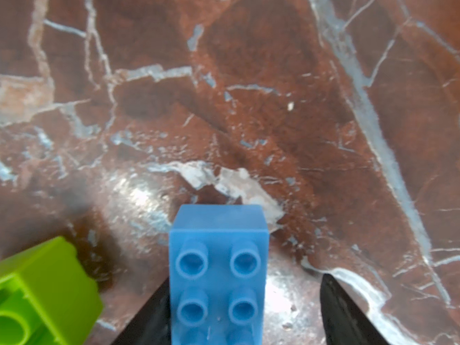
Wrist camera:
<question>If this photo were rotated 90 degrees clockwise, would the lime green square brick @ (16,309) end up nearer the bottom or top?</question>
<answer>Top.</answer>
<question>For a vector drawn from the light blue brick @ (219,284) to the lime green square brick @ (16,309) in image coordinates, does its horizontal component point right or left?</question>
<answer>Left.</answer>
